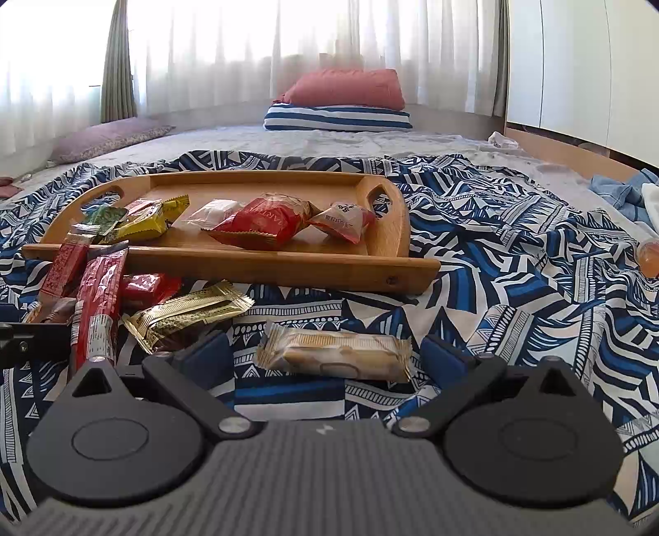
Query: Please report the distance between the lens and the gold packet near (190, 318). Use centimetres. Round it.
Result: 15
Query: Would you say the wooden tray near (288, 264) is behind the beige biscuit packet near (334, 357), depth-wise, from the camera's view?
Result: Yes
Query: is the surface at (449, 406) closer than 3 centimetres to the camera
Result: No
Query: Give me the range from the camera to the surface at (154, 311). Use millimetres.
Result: 150
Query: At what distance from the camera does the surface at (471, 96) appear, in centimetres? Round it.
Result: 139
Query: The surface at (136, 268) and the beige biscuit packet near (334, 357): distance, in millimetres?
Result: 155
